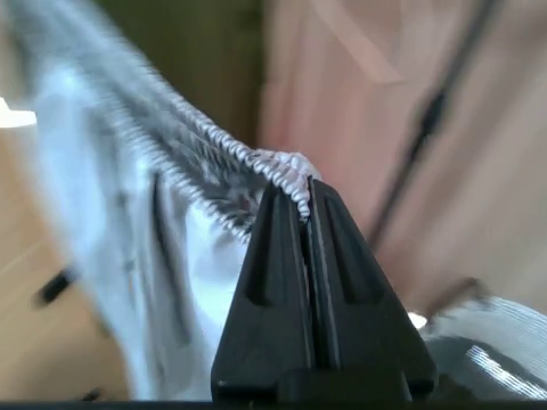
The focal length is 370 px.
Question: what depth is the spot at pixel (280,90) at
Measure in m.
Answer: 0.799 m

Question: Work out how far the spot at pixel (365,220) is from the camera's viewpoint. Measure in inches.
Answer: 37.5 in

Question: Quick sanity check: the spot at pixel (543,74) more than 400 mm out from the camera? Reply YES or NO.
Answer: YES

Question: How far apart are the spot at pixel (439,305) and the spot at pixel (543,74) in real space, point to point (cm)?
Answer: 53.9 cm

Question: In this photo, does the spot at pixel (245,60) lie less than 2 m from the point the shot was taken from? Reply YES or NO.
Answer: YES

